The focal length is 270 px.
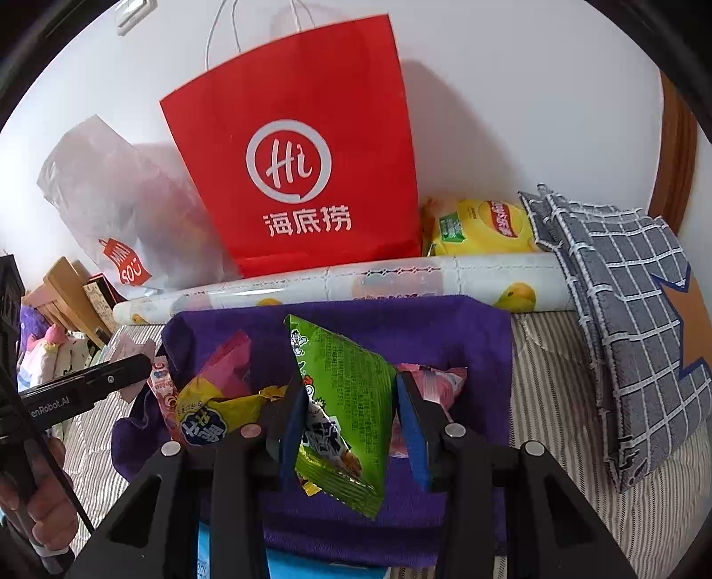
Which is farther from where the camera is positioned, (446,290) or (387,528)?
(446,290)

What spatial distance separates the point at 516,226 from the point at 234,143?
32.4cm

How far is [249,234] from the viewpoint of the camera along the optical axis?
28.9 cm

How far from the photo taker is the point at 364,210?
244 millimetres

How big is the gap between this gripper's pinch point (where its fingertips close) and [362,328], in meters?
0.127

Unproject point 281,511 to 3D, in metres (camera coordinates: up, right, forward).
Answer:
(-0.152, -0.053, 0.161)

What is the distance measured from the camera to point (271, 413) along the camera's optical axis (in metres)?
0.085

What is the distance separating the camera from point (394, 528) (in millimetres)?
141

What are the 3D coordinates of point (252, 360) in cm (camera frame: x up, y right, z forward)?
(-5.2, -10.3, 26.7)

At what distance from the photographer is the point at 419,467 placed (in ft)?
0.235

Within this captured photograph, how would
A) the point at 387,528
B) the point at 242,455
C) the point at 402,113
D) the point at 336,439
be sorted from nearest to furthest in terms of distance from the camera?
the point at 242,455, the point at 336,439, the point at 387,528, the point at 402,113

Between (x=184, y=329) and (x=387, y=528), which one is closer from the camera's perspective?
(x=387, y=528)

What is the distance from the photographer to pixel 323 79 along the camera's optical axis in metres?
0.154

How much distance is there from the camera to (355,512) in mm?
155

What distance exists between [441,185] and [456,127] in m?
0.083

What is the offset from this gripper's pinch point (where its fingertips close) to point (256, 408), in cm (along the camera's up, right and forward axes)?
(-3.8, -7.3, 6.0)

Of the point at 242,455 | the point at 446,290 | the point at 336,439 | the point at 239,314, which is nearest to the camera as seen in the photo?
the point at 242,455

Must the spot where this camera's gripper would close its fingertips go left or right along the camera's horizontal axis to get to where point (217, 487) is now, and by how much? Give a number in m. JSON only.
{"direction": "left", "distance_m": 0.034}

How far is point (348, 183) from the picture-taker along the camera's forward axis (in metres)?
0.225

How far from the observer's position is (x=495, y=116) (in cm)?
23.7

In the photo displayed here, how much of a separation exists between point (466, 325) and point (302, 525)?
20.5 cm

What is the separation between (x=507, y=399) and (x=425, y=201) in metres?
0.264

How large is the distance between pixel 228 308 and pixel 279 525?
22.0cm

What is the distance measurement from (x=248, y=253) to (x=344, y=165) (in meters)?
0.163

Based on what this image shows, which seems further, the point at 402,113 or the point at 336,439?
the point at 402,113

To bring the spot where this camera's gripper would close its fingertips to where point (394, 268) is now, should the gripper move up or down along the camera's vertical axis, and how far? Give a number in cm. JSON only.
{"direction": "up", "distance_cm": 7.4}

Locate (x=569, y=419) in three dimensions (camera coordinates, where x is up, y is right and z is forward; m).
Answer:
(-0.093, 0.184, 0.163)
